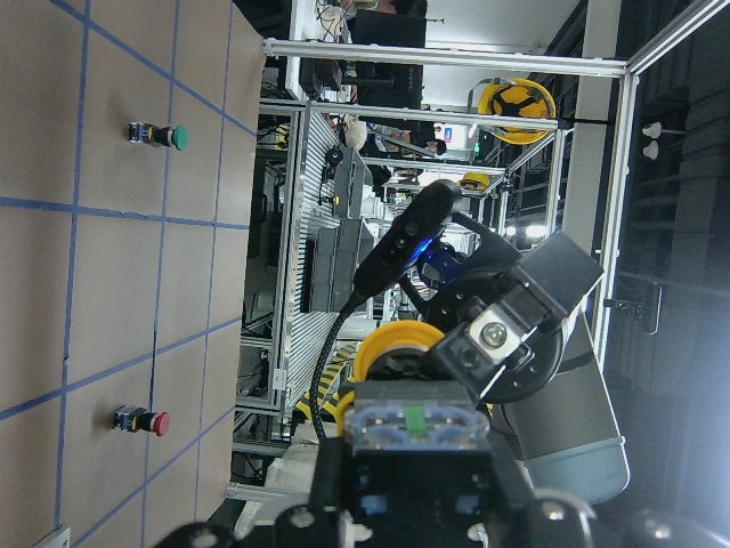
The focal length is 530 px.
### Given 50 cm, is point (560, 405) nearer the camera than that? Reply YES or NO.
YES

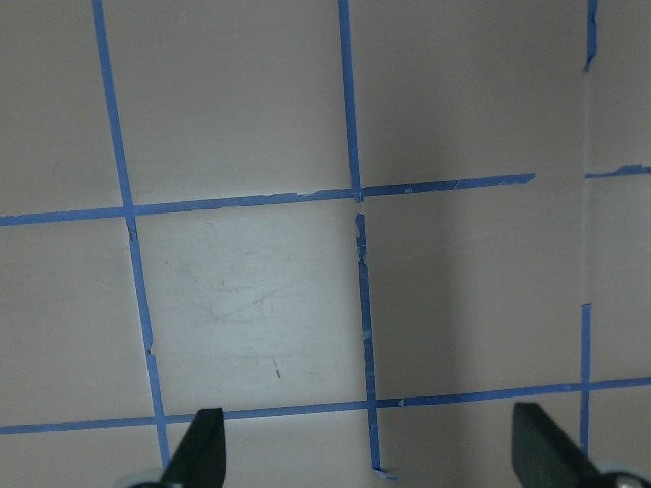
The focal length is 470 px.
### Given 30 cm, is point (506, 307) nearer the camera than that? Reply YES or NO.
NO

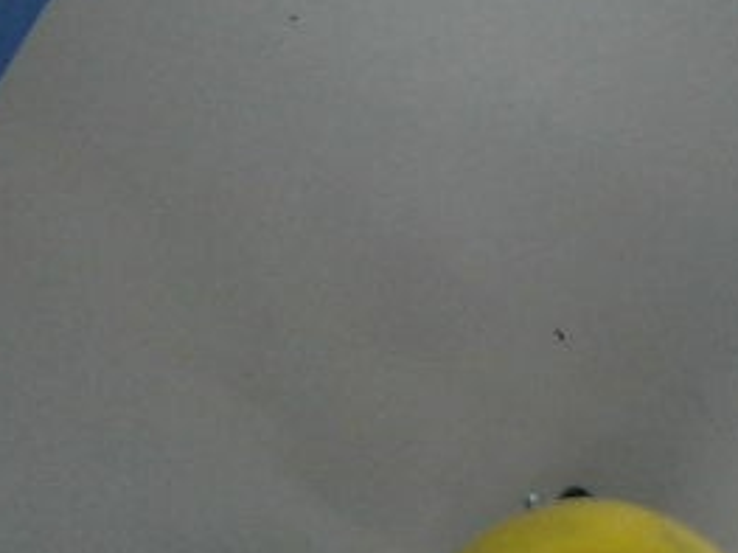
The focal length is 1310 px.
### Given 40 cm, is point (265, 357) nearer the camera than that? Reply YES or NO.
YES

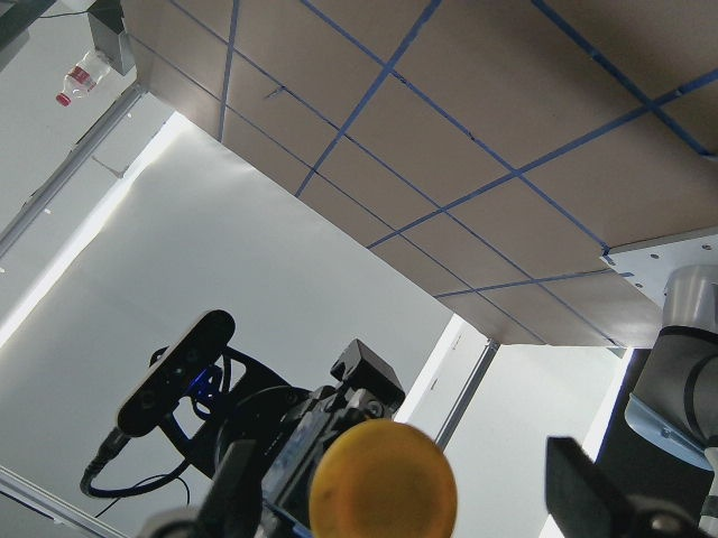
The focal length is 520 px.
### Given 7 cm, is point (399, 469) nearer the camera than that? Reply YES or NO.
NO

